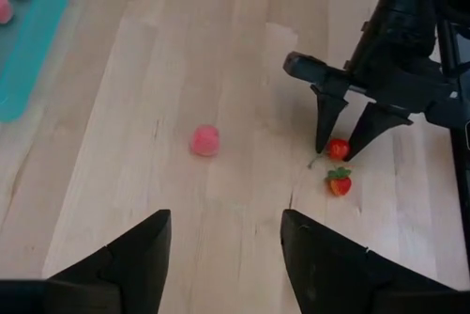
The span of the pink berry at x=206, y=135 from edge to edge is 1.2 in.
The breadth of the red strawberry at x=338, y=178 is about 1.0 in.
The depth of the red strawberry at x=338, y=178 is 13.7 in.
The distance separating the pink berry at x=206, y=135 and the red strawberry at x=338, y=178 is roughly 6.3 in.
